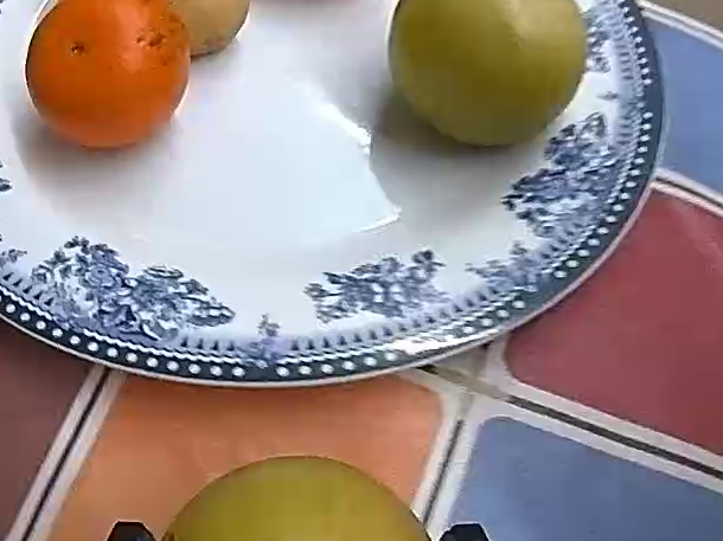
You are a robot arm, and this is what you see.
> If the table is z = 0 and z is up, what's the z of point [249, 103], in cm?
approx. 0.0 cm
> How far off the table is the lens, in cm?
approx. 14.7 cm
